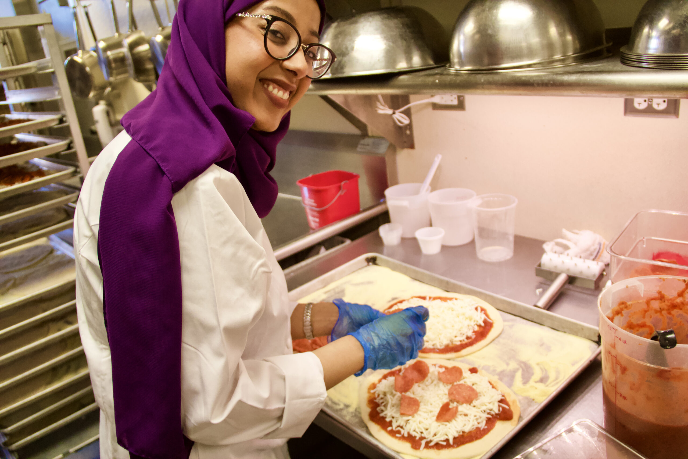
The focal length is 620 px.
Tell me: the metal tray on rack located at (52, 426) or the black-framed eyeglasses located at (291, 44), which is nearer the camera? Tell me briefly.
Closer: the black-framed eyeglasses
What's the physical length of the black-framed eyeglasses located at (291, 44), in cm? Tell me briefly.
around 16.4 cm
